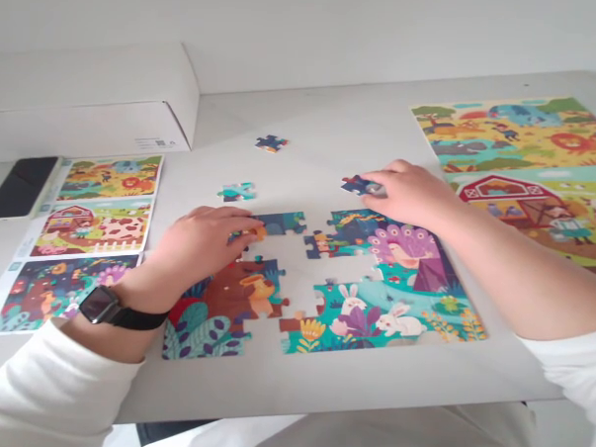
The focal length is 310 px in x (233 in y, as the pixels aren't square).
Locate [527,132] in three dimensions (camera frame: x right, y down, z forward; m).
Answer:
(0.403, -0.213, 0.565)

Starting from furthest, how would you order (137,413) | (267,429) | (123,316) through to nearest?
(267,429) → (137,413) → (123,316)

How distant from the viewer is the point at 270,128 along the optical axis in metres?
0.572

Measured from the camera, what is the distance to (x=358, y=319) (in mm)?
364

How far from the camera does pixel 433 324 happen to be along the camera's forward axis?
36.2cm

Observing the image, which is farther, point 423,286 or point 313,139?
point 313,139

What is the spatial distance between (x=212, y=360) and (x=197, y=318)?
0.201 feet

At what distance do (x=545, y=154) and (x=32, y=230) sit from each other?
32.44 inches

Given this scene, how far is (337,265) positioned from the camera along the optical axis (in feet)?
1.325

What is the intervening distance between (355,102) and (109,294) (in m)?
0.614

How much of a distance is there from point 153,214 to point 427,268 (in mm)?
396

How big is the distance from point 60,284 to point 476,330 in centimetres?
50.9

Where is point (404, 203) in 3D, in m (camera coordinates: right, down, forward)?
(0.129, -0.032, 0.386)

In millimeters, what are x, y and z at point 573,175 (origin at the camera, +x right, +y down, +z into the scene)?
(427, -99, 503)

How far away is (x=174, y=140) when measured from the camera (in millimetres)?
512

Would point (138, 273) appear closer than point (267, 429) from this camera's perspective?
Yes

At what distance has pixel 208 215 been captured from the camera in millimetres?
370

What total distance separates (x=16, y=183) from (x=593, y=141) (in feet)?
3.172

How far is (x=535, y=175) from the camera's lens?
0.500 metres

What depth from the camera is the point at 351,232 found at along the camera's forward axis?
1.430ft

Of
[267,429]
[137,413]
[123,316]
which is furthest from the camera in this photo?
[267,429]

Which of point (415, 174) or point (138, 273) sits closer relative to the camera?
point (138, 273)

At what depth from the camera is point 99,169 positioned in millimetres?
516
